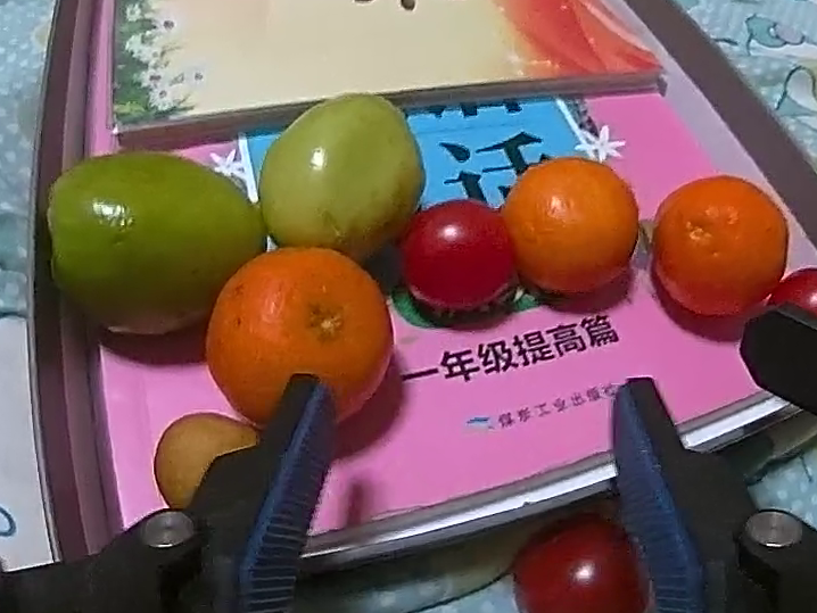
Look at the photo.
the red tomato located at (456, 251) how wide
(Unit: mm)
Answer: 28 millimeters
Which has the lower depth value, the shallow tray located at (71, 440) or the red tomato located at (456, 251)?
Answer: the shallow tray
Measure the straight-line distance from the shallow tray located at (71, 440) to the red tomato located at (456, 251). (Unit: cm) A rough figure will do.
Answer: 10 centimeters
